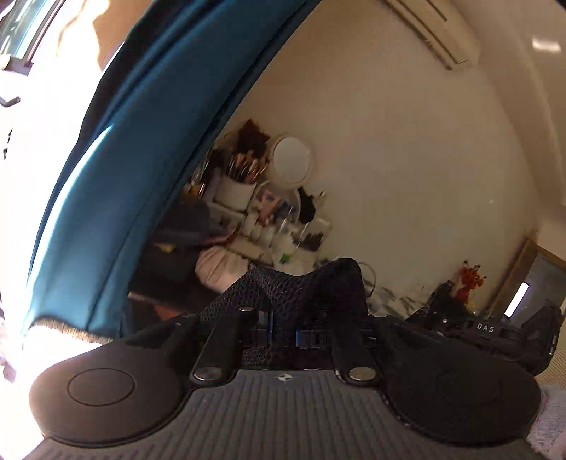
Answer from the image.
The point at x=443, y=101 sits 122cm from the camera.
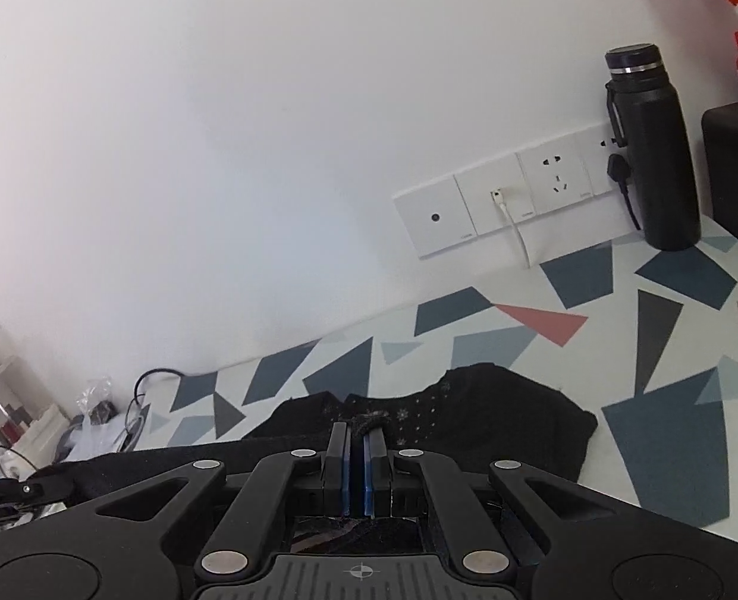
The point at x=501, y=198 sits 53cm from the camera.
